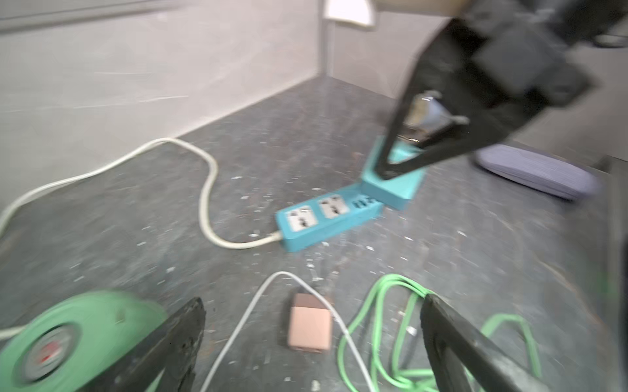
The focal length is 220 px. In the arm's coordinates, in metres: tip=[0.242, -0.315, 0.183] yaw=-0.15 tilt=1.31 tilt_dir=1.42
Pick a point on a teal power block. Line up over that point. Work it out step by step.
Teal power block: pixel (306, 226)
Where the gripper would land: (316, 386)
Gap right in the picture ≈ -0.011 m
Gap up in the picture ≈ 0.151 m
Picture right, in the arm's axes = (cos(yaw), sin(yaw)) = (cos(-0.15), sin(-0.15)) = (0.989, -0.149)
Picture up, in the arm's axes = (-sin(yaw), cos(yaw)) = (0.149, 0.989)
Move = gap right * picture right + gap up * picture up = -0.011 * (0.989, -0.149) + 0.151 * (0.149, 0.989) = (0.012, 0.151) m
New position = tip + move = (0.242, -0.315) + (0.012, 0.151) = (0.254, -0.164) m
Distance to move = sqrt(0.012^2 + 0.151^2) = 0.151 m
Already lined up (within 0.02 m)? 0.151 >= 0.02, so no
